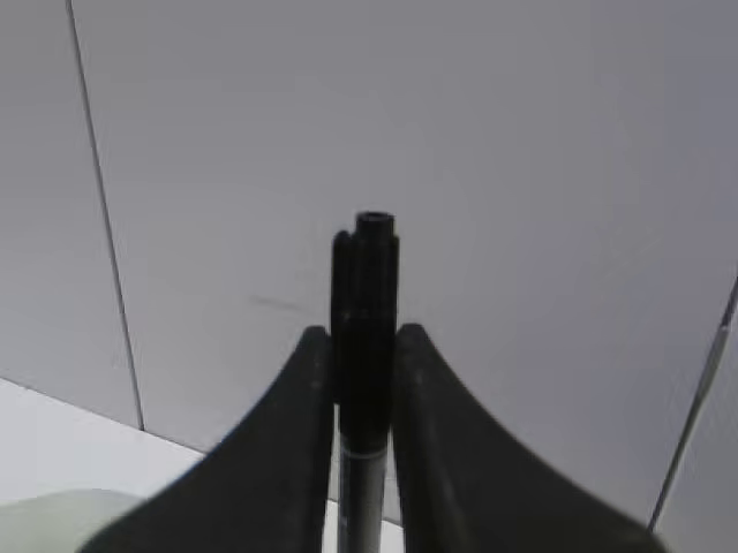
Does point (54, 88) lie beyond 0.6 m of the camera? No.
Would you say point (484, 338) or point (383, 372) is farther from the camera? Looks like point (484, 338).
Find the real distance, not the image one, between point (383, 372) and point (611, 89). 0.201 m or so.
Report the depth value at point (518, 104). 0.274 m, roughly.
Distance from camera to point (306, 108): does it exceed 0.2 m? Yes.
